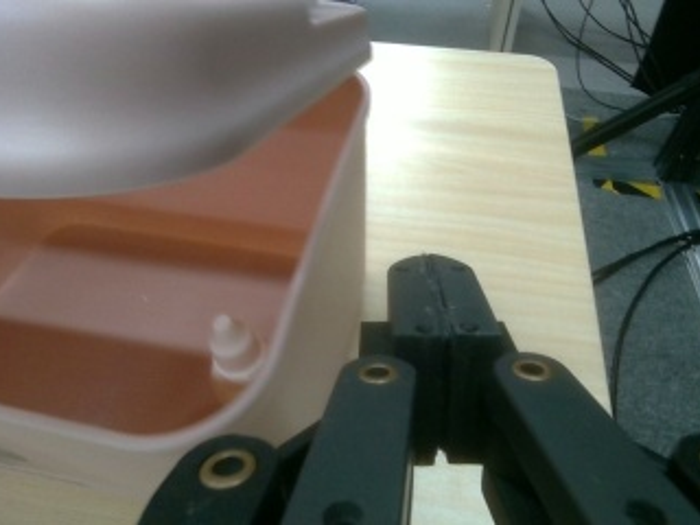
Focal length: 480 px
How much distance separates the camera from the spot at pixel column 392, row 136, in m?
0.360 metres.
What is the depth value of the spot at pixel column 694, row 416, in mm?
788 millimetres.
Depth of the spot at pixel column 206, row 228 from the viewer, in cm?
29.7 centimetres.
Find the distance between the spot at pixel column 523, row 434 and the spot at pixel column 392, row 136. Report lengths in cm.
32.3 centimetres.
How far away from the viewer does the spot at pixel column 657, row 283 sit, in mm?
963 millimetres.
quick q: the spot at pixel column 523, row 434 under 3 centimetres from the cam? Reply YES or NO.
NO.
